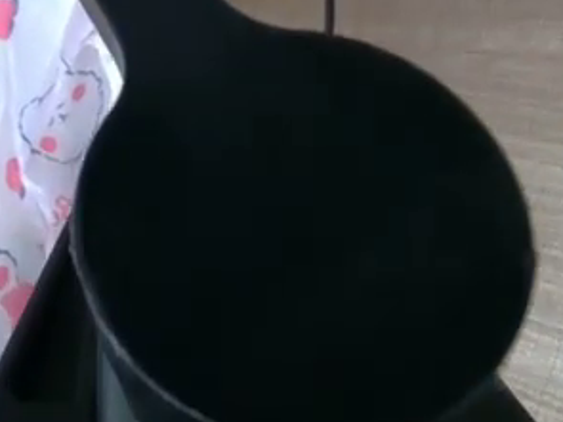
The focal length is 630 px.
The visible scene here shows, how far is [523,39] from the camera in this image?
0.318 meters

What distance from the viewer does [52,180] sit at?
0.408 meters

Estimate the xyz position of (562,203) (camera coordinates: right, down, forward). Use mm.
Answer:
(115, -3, 289)

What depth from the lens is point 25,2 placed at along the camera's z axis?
1.273 feet

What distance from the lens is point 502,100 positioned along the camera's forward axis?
0.313m

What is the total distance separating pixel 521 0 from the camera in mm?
325

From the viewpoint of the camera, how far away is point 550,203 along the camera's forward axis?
291 mm

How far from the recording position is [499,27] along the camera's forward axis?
325 mm

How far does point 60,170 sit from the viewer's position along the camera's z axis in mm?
411

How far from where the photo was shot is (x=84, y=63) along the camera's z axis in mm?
414
